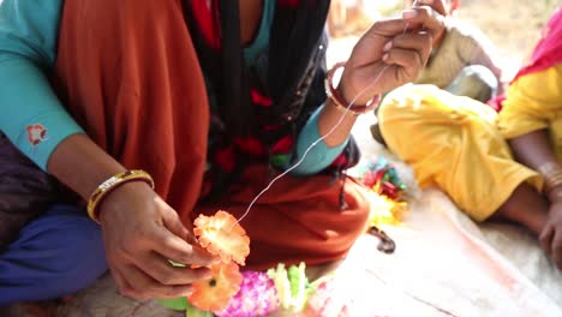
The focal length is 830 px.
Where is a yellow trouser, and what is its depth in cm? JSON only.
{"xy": [453, 147], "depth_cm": 133.9}
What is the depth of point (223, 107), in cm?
107.2
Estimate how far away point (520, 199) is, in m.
1.27
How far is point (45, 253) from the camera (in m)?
1.01
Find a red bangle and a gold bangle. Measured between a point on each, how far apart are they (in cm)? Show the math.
Red bangle: at (341, 100), depth: about 105.4 cm
Gold bangle: at (112, 187), depth: about 86.3 cm
Gap across the image: about 27.4 cm
Depth gap = 105.4 - 86.3 = 19.1 cm
Straight-line distance = sqrt(gap across the image^2 + depth gap^2) = sqrt(27.4^2 + 19.1^2) = 33.4 cm
